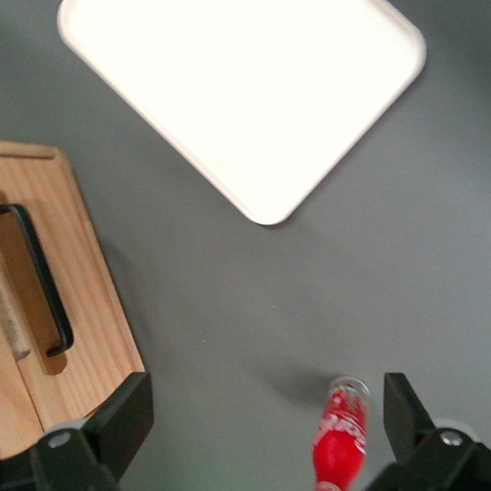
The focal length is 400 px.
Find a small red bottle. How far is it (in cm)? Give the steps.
Pixel: (342, 439)
Edges: (316, 433), (365, 435)
Size in the image = √((365 - 316)² + (435 - 433)²) = 49 px
Physical size ≈ 5.1 cm
Distance = focal length × physical size / size in the image = 400 × 5.1 / 49 = 41.6 cm
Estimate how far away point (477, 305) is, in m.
0.443
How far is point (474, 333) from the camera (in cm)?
45.0
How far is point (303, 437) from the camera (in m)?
0.528
